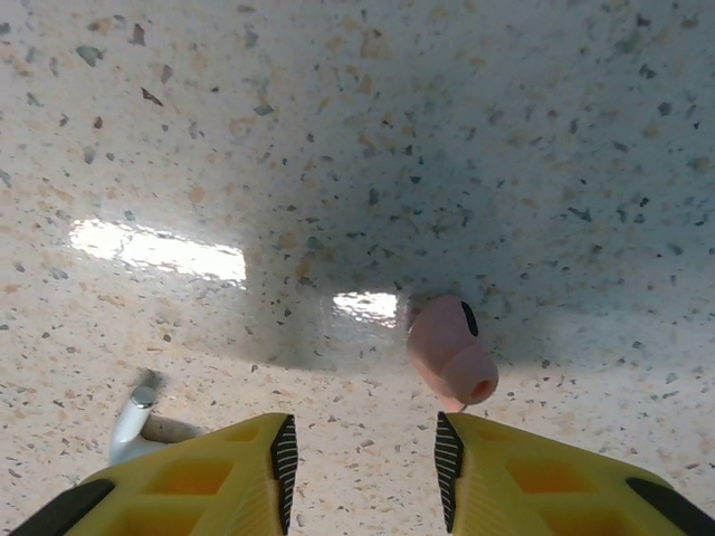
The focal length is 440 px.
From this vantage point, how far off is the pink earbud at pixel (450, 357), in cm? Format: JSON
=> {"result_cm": 8.8}
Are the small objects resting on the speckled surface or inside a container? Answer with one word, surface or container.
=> Surface
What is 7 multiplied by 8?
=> 56
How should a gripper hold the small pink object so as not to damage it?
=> Gently, with a light grip
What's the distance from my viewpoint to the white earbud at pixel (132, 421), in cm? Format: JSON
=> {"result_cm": 10.9}
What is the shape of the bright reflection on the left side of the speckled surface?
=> It is a long, narrow strip, roughly rectangular.
